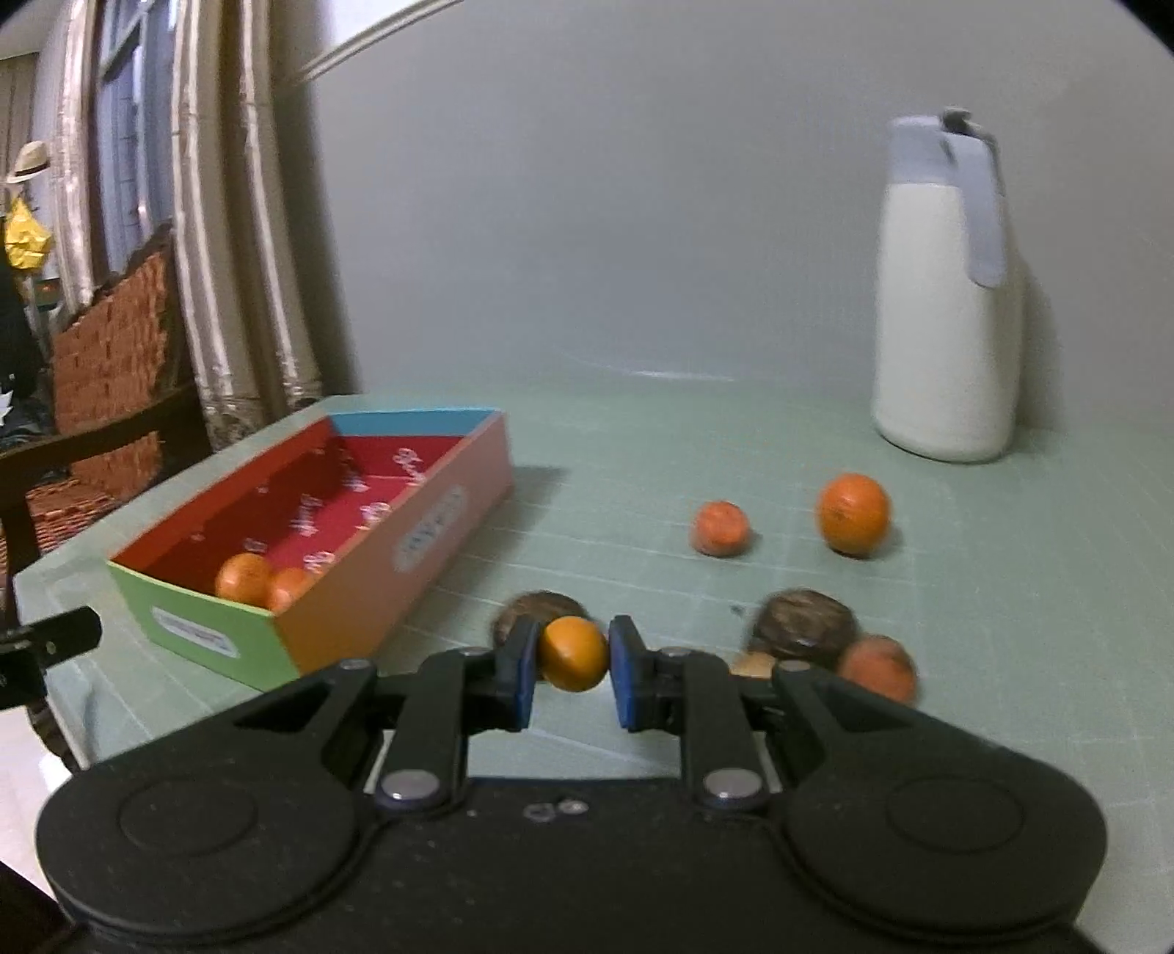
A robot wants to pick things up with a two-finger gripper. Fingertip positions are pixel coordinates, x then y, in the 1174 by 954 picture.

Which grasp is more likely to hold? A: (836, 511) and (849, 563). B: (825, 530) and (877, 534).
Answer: A

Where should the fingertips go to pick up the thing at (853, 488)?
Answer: [[803, 528], [898, 536]]

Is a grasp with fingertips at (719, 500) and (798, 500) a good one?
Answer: No

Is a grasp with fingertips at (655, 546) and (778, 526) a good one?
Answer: Yes

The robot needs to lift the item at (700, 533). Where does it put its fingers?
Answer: [[676, 539], [766, 540]]

